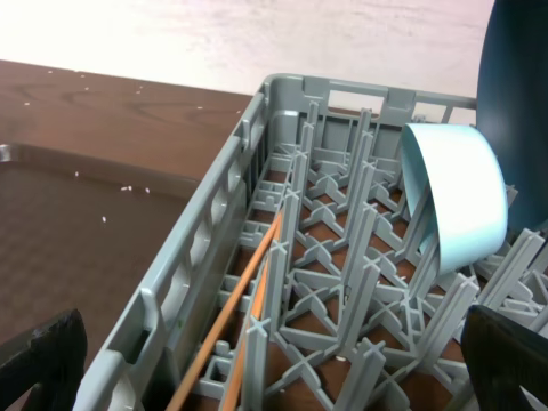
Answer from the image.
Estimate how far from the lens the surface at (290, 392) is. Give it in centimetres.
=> About 22.9 centimetres
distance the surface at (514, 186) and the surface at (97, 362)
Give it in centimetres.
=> About 29.8 centimetres
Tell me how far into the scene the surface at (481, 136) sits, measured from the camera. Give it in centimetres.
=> About 25.5 centimetres
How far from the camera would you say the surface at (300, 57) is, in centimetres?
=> About 56.3 centimetres
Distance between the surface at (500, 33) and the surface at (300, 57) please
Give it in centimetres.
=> About 29.7 centimetres
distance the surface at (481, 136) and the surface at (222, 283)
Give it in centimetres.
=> About 21.3 centimetres
